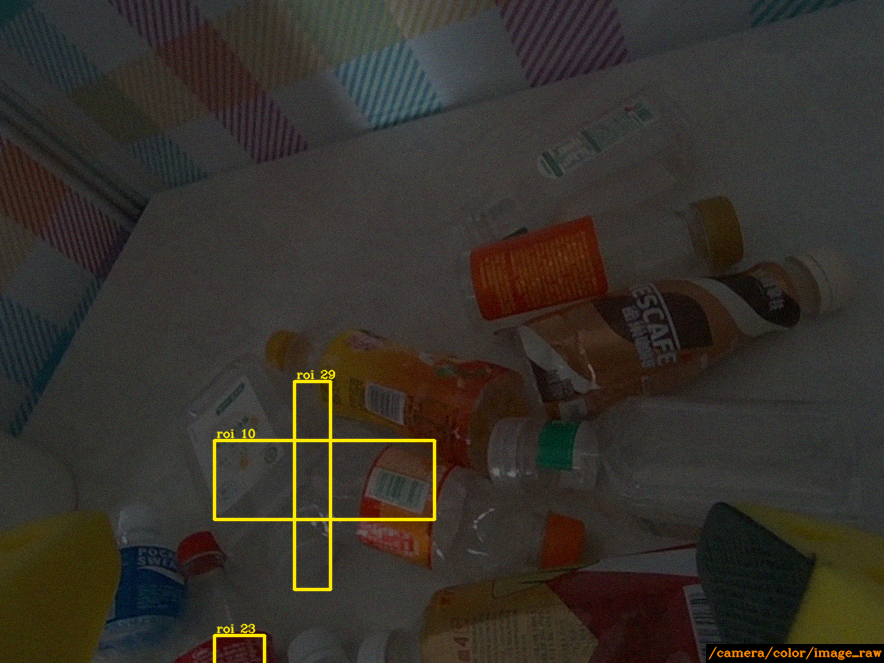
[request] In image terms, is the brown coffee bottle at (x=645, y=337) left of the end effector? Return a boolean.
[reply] false
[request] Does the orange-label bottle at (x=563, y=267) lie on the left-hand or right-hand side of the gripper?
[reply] right
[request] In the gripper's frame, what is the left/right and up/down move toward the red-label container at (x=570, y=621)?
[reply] right by 2.6 inches, down by 5.6 inches
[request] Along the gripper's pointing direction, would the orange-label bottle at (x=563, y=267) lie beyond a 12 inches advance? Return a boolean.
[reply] false
